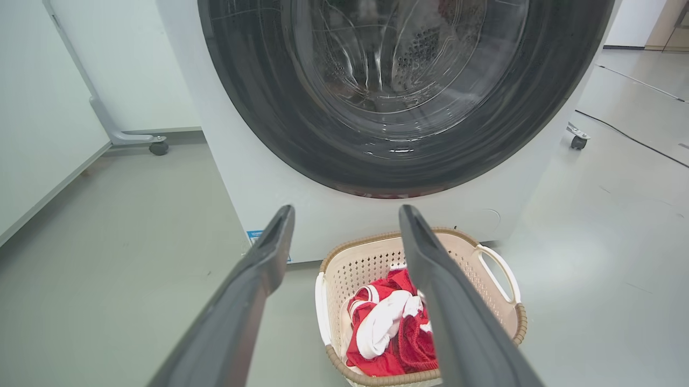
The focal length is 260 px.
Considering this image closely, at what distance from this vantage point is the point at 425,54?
385 millimetres

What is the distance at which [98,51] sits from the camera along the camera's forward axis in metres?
0.977

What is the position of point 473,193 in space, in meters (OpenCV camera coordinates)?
(0.251, -0.023, 0.514)

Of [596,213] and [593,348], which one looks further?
[596,213]

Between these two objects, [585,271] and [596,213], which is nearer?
[585,271]

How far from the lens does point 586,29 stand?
314 millimetres

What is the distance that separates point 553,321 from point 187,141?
5.010ft

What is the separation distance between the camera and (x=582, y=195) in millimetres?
868

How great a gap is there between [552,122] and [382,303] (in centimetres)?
42.0

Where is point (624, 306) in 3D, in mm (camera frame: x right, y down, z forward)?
(632, 233, 557)

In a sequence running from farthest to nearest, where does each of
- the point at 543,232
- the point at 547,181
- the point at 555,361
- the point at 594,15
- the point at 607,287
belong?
the point at 547,181, the point at 543,232, the point at 607,287, the point at 555,361, the point at 594,15

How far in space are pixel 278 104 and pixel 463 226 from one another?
1.502ft

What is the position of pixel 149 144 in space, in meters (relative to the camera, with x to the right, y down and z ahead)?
(-0.960, -0.295, 1.232)

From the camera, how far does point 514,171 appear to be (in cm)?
48.8

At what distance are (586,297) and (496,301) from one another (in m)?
0.349

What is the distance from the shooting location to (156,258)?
2.283 feet

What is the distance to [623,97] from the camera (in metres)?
1.507

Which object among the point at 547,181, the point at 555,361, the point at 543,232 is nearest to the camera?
the point at 555,361

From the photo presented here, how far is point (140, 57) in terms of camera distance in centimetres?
101.2

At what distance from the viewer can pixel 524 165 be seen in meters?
0.482

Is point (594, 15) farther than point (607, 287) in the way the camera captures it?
No

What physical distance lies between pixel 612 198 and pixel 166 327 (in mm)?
1368

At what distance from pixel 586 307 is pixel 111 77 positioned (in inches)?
70.78
